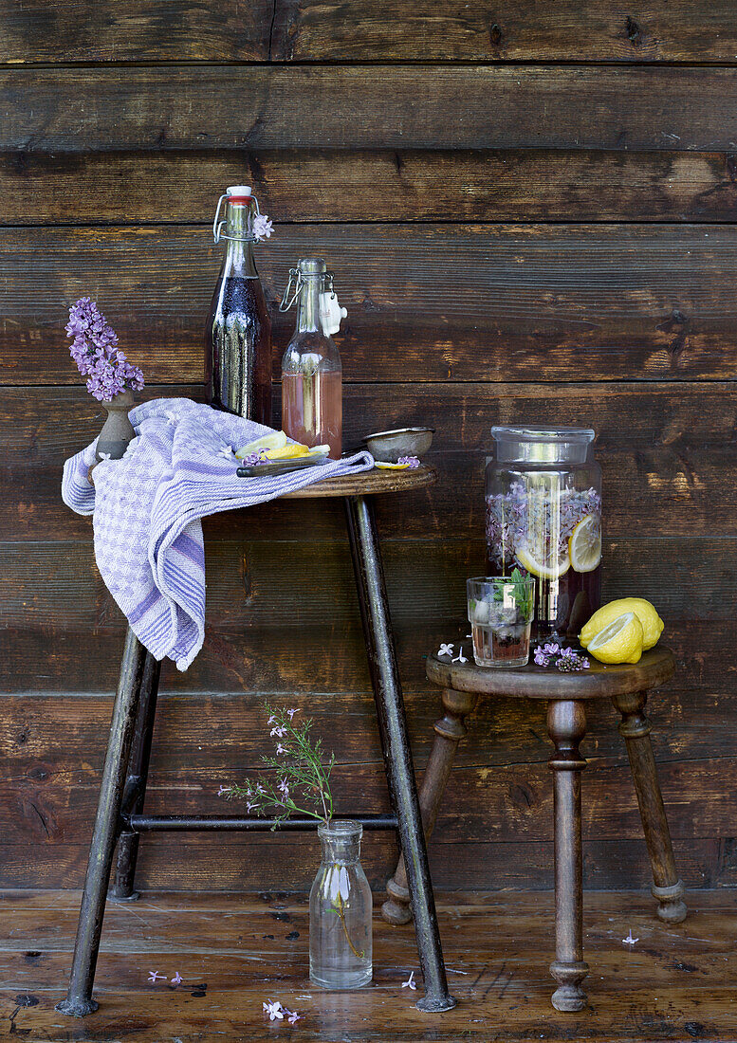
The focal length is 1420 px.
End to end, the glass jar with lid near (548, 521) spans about 0.26 meters.
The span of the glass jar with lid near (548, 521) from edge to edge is 0.14 meters.
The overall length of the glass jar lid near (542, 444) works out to 0.12 meters.
